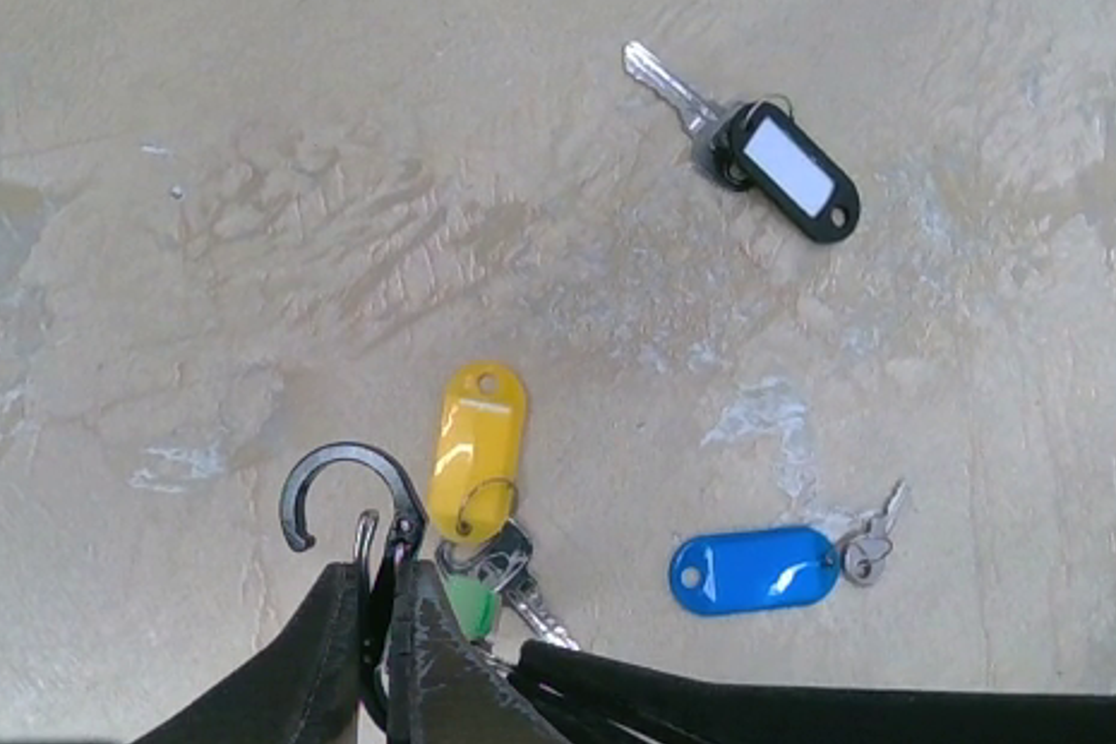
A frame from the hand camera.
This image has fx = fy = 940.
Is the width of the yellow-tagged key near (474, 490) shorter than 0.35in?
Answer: no
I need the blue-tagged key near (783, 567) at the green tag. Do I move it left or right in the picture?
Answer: left
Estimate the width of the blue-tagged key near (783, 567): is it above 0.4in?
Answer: yes
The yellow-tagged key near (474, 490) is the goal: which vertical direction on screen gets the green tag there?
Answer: up
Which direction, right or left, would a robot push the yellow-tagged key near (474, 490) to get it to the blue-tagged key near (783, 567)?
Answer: right
